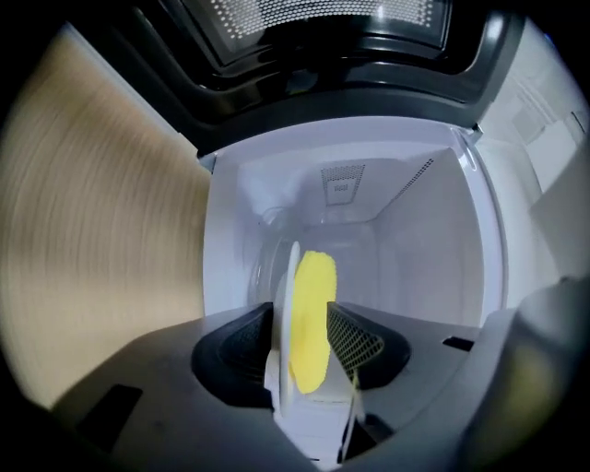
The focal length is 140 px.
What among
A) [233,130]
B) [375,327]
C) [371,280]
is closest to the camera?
[375,327]

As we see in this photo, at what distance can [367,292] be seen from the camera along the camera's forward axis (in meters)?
0.28

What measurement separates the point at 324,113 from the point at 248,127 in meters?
0.05

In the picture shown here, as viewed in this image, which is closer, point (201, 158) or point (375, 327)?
point (375, 327)

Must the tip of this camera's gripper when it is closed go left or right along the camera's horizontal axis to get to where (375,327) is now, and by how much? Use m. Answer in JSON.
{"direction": "right", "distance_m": 0.029}

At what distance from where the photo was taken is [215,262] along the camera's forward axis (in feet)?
0.30

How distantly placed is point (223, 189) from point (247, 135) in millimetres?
45

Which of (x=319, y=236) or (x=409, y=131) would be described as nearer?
(x=409, y=131)

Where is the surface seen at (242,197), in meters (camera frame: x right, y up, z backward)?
(-0.044, 0.030, -0.106)

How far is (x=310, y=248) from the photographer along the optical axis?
0.31m

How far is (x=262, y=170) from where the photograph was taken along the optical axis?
106mm

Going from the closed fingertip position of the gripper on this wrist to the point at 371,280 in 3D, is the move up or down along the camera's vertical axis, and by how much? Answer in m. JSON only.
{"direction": "down", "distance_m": 0.050}

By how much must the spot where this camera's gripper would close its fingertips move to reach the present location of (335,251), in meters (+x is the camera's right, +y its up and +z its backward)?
(0.077, 0.017, -0.195)

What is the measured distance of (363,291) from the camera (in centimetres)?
28.3

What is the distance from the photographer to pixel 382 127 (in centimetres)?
6.8

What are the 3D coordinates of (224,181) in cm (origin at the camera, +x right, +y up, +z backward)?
(-5.8, 4.3, -10.0)

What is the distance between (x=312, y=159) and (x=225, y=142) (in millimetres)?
67

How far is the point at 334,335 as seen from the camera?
83 mm

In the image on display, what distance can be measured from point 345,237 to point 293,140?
25.7cm

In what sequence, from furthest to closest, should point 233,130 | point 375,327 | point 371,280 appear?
1. point 371,280
2. point 233,130
3. point 375,327

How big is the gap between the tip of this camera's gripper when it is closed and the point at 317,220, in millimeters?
210

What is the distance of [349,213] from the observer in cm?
27.2

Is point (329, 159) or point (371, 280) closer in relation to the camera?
point (329, 159)

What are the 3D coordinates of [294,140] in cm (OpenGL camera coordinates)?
(-0.2, 6.6, -8.6)

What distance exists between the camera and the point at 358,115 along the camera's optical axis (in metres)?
0.07

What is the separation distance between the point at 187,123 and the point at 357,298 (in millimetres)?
373

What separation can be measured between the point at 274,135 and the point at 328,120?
3.8 centimetres
